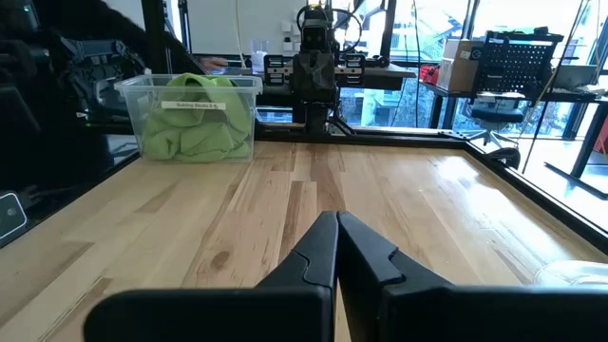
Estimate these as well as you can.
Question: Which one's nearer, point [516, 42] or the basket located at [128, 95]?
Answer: The basket located at [128, 95]

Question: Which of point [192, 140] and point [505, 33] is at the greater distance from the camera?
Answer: Point [505, 33]

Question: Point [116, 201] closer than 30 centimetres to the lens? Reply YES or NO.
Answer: NO

